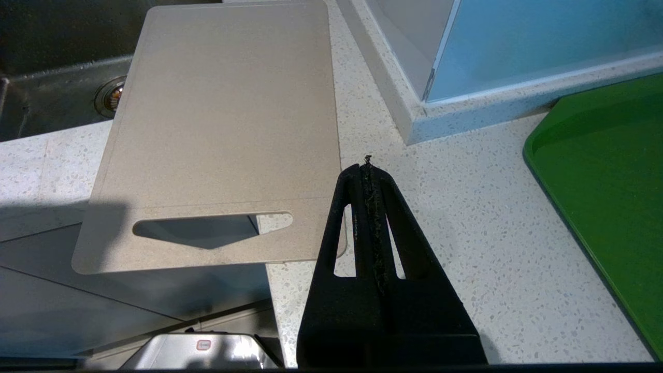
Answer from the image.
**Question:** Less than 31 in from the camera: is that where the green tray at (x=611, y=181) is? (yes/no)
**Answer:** Yes

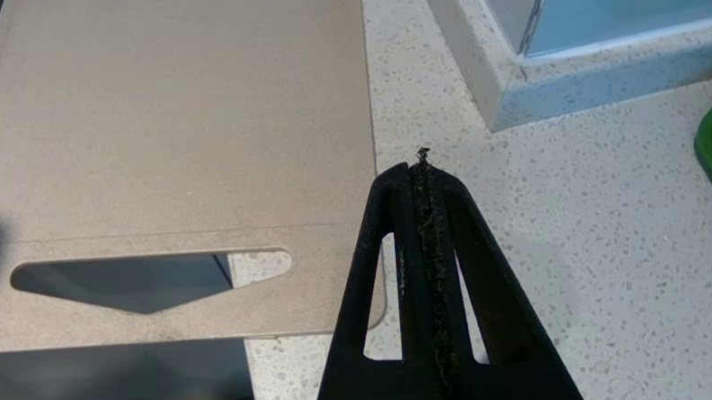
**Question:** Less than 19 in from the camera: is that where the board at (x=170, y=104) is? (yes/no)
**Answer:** Yes

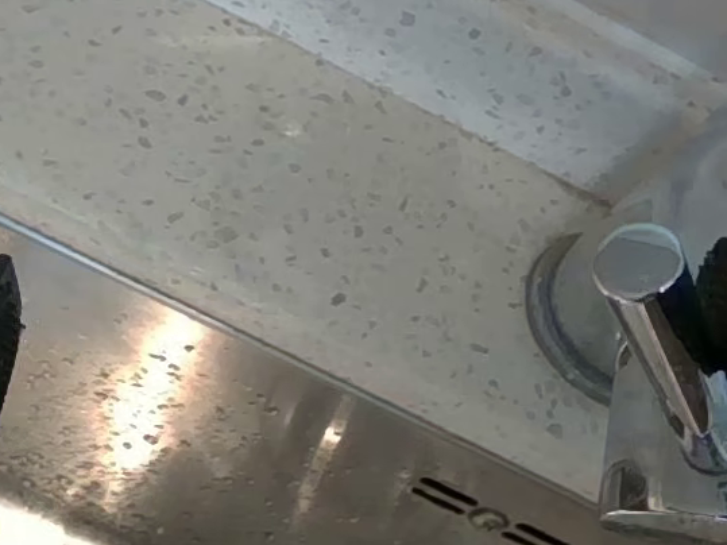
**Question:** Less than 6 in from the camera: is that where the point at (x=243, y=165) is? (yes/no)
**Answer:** No

